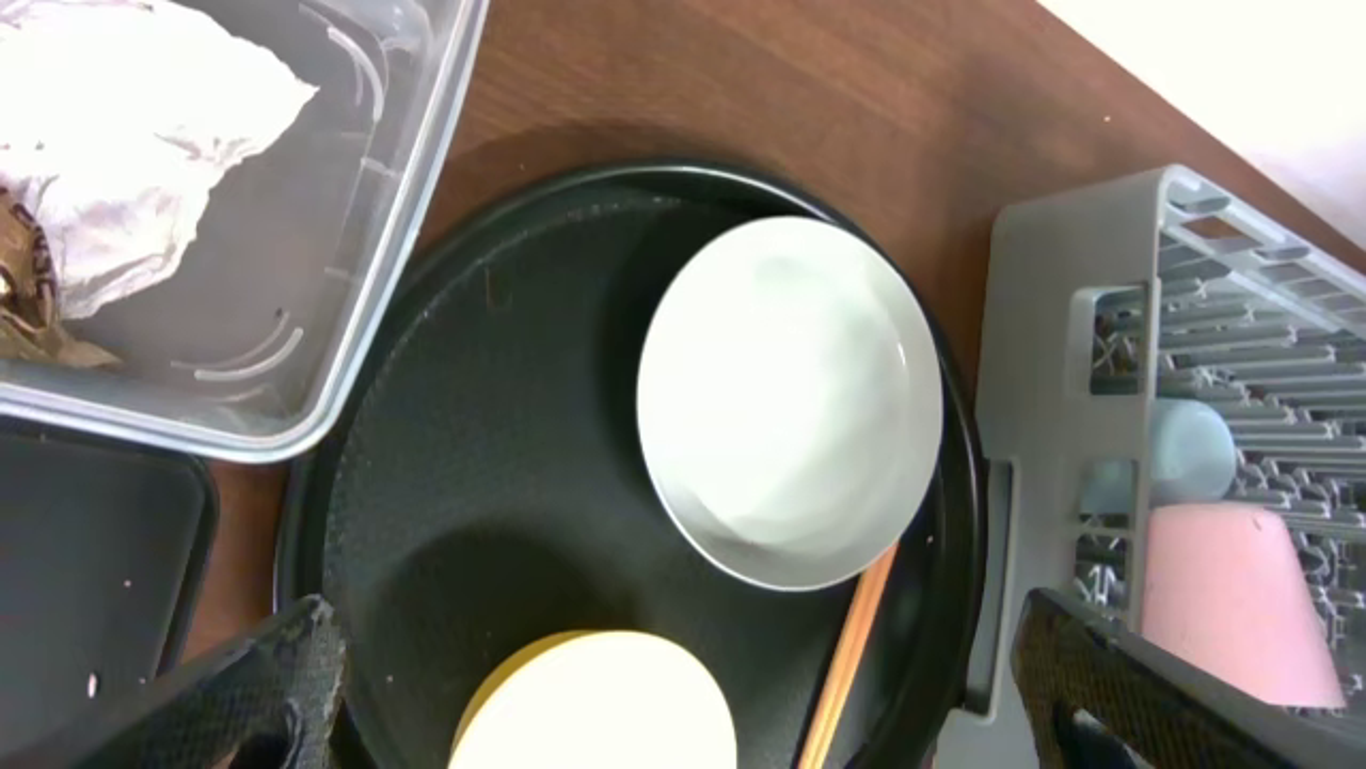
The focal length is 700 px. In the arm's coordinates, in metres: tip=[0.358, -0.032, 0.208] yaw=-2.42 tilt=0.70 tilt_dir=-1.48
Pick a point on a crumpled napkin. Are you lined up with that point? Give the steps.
Crumpled napkin: pixel (129, 107)
Where the gripper would land, going straight down: (451, 506)
Error right in the picture ≈ -0.110 m
Error up in the picture ≈ 0.132 m
Picture right, in the arm's axes = (cos(yaw), sin(yaw)) = (cos(-2.42), sin(-2.42)) = (-0.751, -0.661)
Picture up, in the arm's axes = (-sin(yaw), cos(yaw)) = (0.661, -0.751)
Move = error right × picture right + error up × picture up = -0.110 × (-0.751, -0.661) + 0.132 × (0.661, -0.751) = (0.170, -0.026) m
Goal = tip + move = (0.358, -0.032) + (0.170, -0.026) = (0.528, -0.058) m
Distance to move = √(0.170² + (-0.026)²) = 0.172 m
Lined up (within 0.02 m)? 0.172 ≥ 0.02, so no
